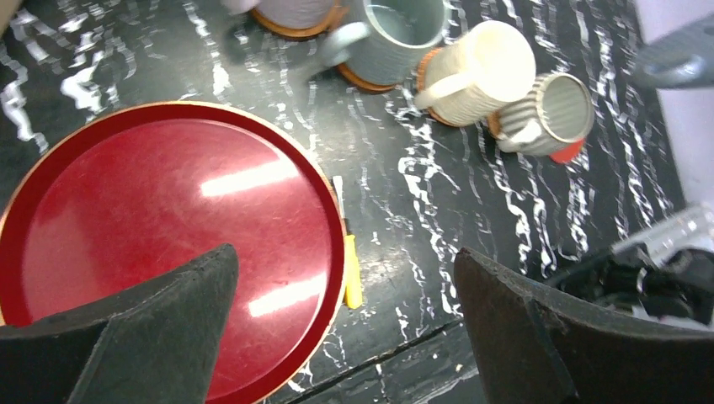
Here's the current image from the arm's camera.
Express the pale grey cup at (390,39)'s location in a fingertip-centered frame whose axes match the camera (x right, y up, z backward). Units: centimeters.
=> [4.1, 17.7, -19.8]
